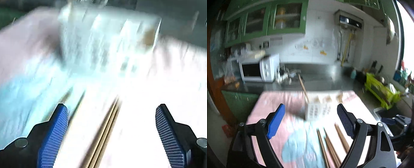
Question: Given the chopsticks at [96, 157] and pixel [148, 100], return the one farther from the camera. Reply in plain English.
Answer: That would be pixel [148, 100].

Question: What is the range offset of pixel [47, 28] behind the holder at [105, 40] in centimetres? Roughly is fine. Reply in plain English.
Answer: Just about 25 centimetres.

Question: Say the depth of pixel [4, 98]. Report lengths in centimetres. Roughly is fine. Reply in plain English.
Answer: Estimated at 37 centimetres.

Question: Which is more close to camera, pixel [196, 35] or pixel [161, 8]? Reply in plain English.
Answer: Going with pixel [196, 35].

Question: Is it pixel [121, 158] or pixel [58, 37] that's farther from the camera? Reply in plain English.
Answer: I think pixel [58, 37].

